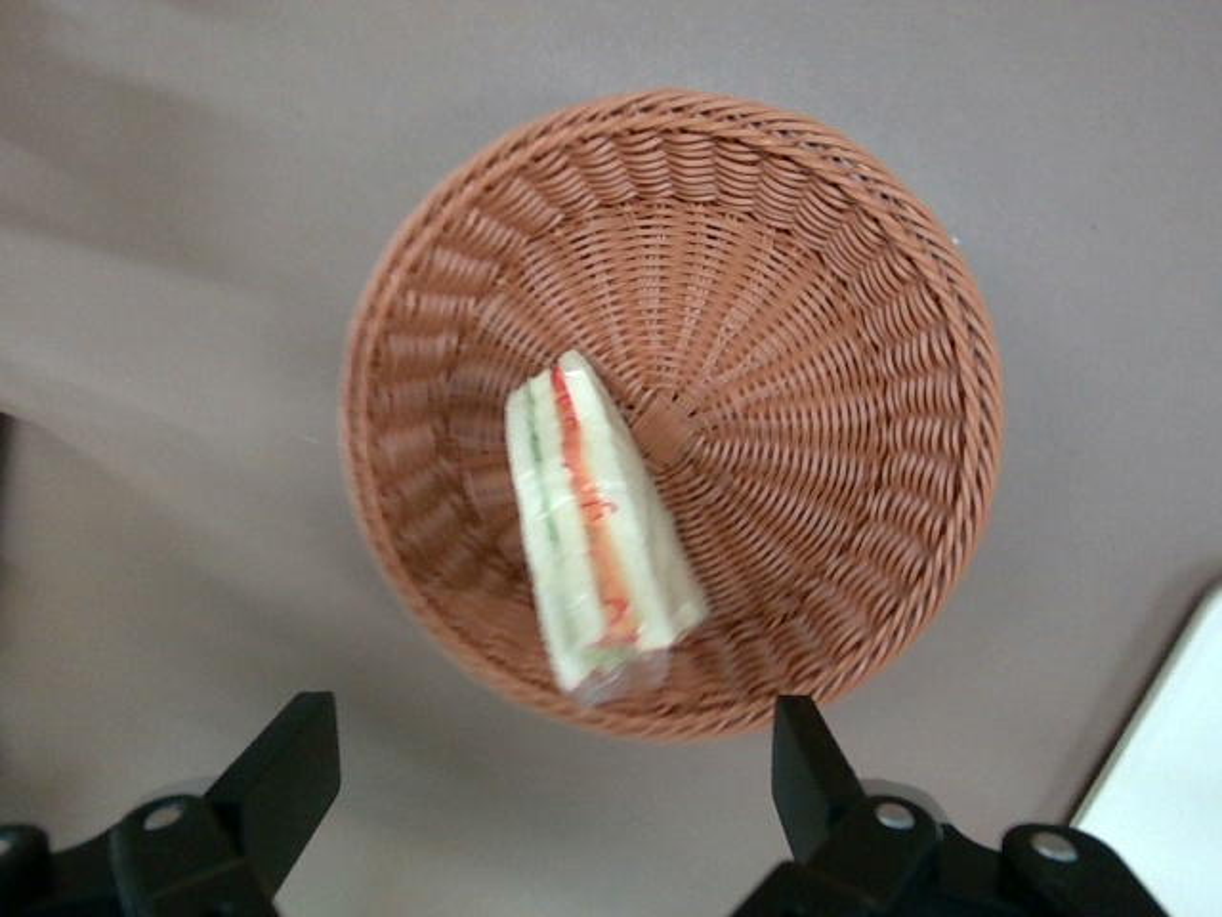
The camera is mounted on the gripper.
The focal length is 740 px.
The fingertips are 9.2 inches off the tabletop.
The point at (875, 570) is 1.3 inches above the tabletop.
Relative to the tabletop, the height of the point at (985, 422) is 2.2 inches.
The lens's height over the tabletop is 14.8 inches.
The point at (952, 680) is 0.0 inches above the tabletop.
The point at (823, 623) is 1.3 inches above the tabletop.
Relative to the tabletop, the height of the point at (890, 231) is 2.3 inches.
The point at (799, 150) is 2.3 inches above the tabletop.
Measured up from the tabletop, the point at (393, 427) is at 1.4 inches.
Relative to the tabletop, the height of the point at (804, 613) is 0.9 inches.
